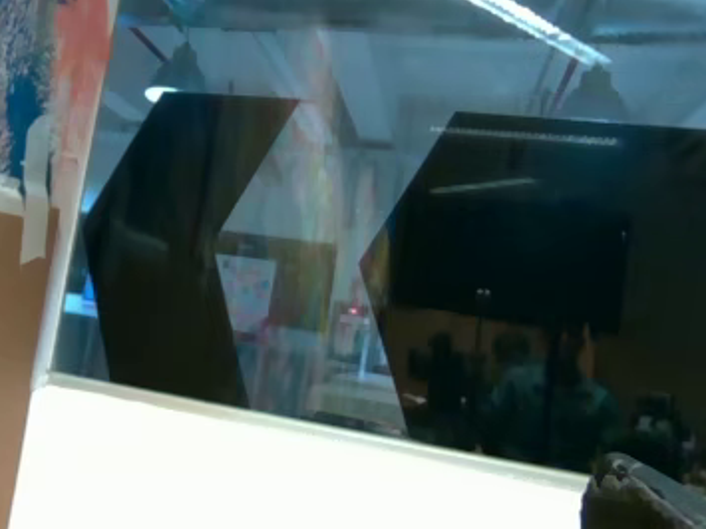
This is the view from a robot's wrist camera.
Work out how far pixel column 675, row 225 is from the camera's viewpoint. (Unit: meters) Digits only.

0.804

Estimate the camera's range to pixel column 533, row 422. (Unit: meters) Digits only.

0.805

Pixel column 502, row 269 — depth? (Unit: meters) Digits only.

0.819

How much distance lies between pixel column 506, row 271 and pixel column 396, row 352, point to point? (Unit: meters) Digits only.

0.167

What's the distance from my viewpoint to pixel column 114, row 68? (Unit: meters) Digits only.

0.898

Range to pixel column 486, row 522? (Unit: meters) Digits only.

0.766

